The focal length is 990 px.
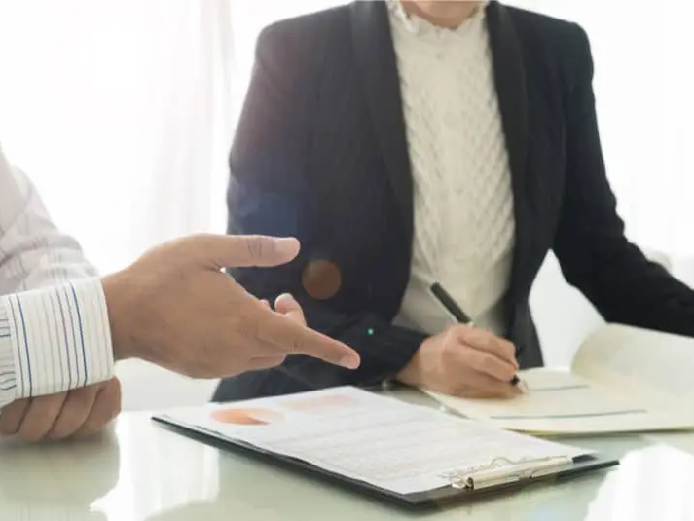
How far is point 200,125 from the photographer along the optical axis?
1.69m

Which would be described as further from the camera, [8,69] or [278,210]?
[8,69]

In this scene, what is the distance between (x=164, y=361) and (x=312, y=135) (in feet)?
1.80

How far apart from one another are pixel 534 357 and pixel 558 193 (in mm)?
218

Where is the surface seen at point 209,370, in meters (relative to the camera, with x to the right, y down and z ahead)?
(-0.09, 0.07, 0.66)

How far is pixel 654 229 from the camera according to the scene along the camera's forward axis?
1.99 metres

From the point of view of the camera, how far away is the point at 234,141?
1171 millimetres

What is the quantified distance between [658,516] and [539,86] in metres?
0.78

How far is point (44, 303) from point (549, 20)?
0.87m

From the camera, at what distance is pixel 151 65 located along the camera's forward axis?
166 cm

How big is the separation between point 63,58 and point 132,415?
0.96 m

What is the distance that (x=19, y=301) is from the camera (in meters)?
0.66

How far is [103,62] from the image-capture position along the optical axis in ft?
5.40

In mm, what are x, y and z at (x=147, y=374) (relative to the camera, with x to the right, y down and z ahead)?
(-284, 162, 1419)

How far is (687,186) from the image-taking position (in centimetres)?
196

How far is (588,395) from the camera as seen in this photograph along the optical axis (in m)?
0.92

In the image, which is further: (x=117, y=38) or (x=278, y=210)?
(x=117, y=38)

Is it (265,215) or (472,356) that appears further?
(265,215)

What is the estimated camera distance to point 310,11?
5.76ft

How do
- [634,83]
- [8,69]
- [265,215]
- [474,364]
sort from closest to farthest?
[474,364]
[265,215]
[8,69]
[634,83]

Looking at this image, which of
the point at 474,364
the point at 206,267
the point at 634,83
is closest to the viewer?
the point at 206,267

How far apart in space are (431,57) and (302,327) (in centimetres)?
66

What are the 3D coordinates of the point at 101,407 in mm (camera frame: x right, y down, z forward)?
(-182, 109, 741)
